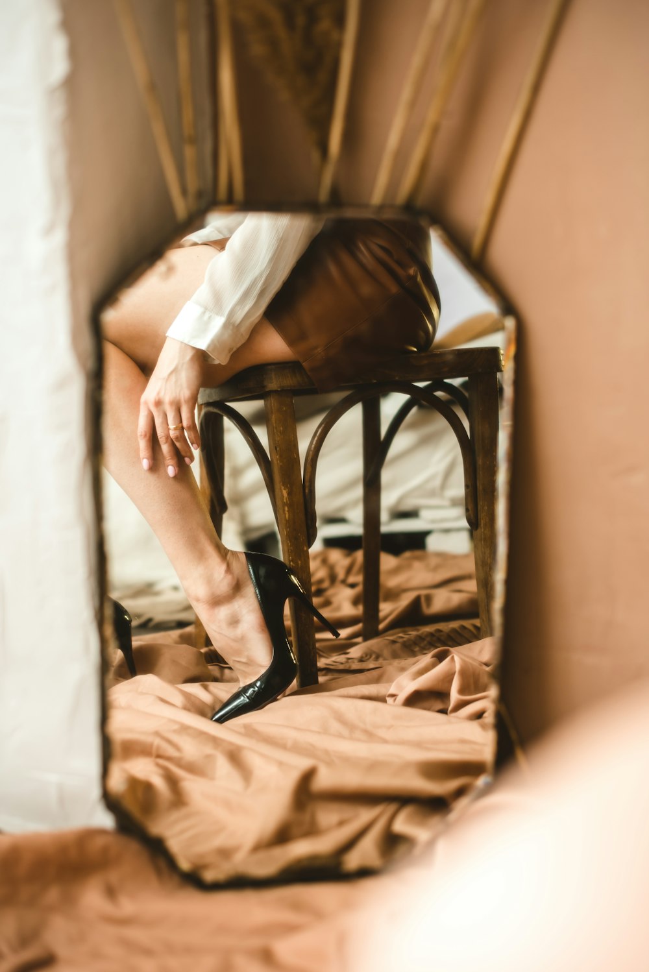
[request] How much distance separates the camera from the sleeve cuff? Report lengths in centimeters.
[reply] 84.4
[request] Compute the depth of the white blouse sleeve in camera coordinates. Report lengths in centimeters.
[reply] 81.3
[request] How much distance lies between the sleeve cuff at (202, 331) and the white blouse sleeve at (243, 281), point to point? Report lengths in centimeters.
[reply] 7.8
